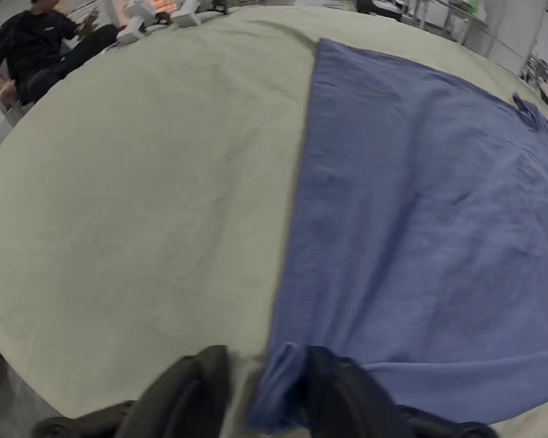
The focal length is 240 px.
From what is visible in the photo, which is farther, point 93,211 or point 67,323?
point 93,211

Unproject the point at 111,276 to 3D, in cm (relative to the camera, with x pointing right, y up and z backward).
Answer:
(-10.3, -3.3, -12.2)

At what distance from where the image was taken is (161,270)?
0.123 metres

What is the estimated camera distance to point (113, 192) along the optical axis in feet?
0.525

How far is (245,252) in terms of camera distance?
5.04 inches

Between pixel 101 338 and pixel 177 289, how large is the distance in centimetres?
5.9

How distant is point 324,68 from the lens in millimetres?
256

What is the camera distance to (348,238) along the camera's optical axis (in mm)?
130

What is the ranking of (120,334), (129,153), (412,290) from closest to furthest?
(120,334), (412,290), (129,153)

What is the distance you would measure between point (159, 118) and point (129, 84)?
171 millimetres

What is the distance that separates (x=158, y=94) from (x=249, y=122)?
15.0 cm

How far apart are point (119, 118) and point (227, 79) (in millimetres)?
135

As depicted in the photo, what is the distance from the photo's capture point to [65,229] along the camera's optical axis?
145mm

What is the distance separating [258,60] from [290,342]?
0.331 m

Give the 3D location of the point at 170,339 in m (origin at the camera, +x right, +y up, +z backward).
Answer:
(-0.054, -0.061, -0.103)

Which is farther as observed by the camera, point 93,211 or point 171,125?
point 171,125

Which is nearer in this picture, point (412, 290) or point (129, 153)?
point (412, 290)

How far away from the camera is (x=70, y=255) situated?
0.131m

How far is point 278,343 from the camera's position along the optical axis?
0.339ft

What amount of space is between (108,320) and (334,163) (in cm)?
17.8

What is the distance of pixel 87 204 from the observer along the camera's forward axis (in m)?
0.156

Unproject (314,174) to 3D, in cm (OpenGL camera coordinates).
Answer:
(2.7, 3.0, -15.5)

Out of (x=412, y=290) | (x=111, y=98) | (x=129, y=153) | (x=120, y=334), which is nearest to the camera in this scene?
(x=120, y=334)
